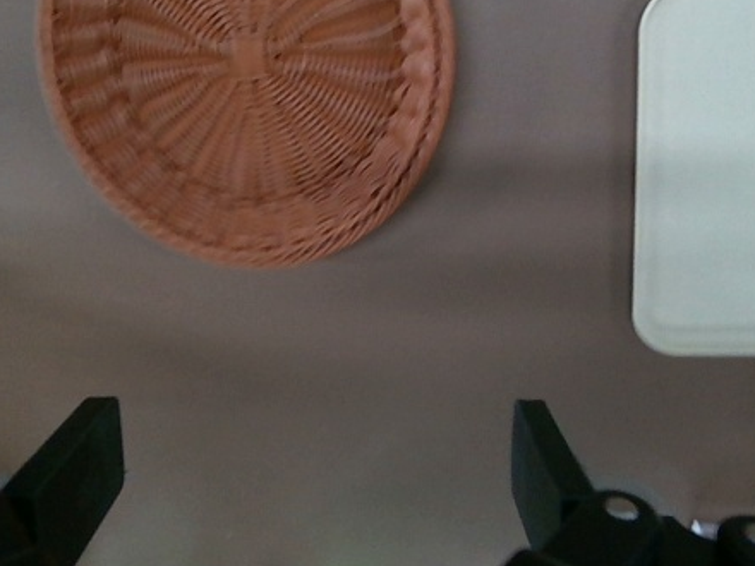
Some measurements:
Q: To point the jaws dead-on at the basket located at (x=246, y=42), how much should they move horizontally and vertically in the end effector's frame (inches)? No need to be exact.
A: To center the basket located at (x=246, y=42) on the tool axis, the gripper moves 3 in to the left and 4 in up.
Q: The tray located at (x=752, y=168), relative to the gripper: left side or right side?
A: The lateral correction needed for the tray located at (x=752, y=168) is to the right.
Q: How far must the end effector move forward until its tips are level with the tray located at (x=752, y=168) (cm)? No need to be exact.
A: To be level with the tray located at (x=752, y=168), the gripper must still advance 29 cm.
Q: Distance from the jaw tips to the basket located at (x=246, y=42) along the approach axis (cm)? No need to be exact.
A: Moving straight along its axis, the tool tip reaches the level of the basket located at (x=246, y=42) after 34 cm.
